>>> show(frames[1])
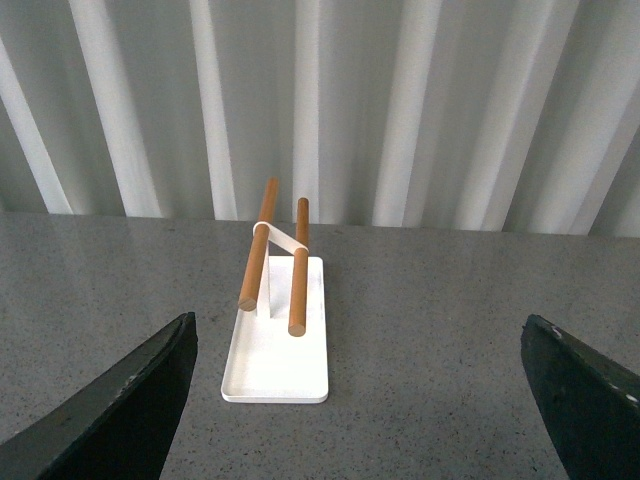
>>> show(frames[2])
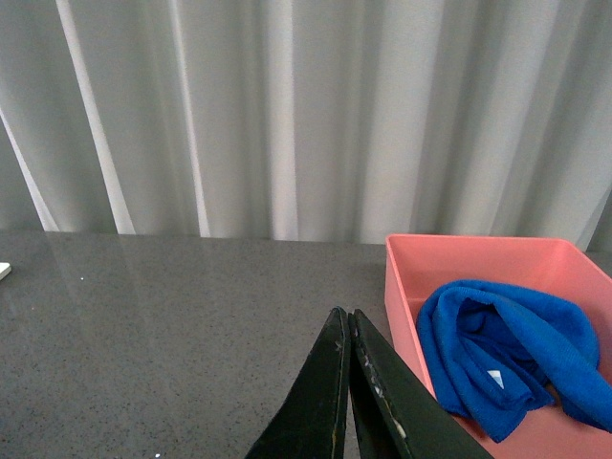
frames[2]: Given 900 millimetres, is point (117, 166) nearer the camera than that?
Yes
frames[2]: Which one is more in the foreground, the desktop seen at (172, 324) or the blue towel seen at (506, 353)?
The blue towel
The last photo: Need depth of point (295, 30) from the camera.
524 millimetres
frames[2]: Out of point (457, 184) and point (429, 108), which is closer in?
Point (429, 108)
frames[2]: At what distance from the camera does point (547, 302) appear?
434 millimetres
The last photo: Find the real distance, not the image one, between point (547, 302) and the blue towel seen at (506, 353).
80 millimetres
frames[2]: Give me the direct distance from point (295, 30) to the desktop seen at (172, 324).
440 millimetres
